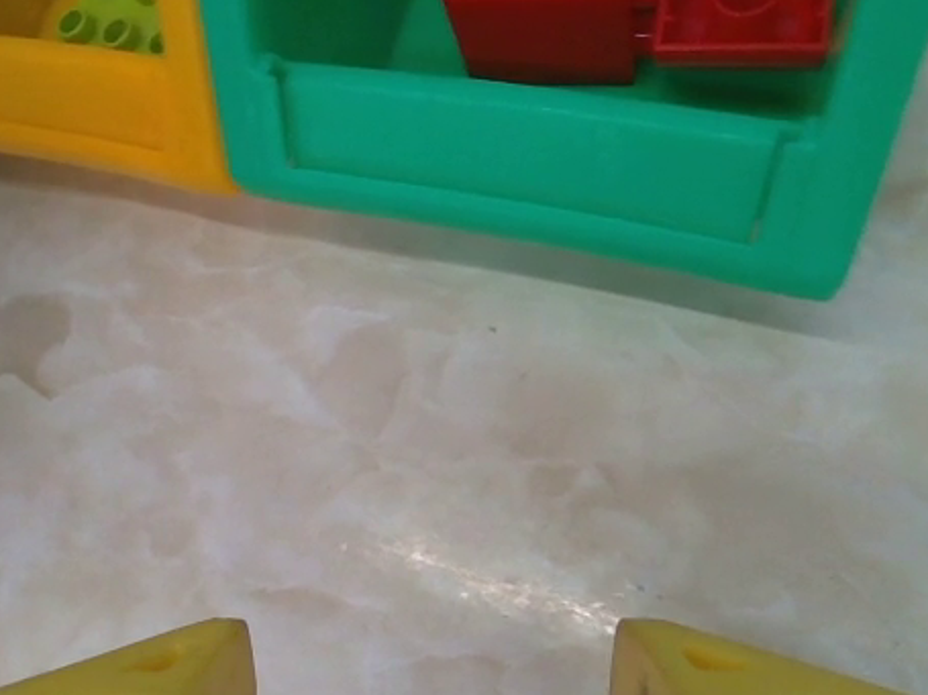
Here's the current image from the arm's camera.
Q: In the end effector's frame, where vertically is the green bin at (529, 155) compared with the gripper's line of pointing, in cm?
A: 4.3 cm up
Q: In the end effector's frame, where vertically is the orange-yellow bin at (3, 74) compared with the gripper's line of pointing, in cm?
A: 5.1 cm up
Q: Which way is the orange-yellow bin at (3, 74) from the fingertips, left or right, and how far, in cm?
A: 10.0 cm left
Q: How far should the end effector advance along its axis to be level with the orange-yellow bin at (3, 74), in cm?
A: approx. 12.9 cm
